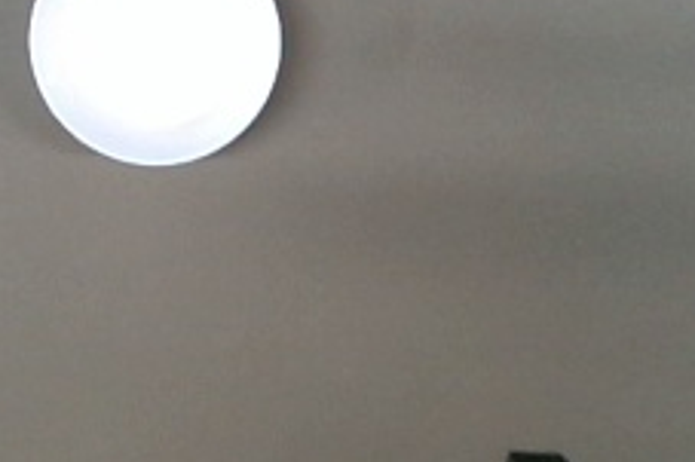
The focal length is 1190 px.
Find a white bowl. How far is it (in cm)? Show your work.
Pixel: (157, 41)
Edges: (29, 42), (283, 42)
Size in the image = 283 - 29 = 254 px
Actual size: about 12.6 cm
Depth = focal length * actual size / size in the image = 1190 * 12.6 / 254 = 59.0 cm
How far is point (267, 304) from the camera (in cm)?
63.2
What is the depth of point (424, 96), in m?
0.62
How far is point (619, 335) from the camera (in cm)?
63.3
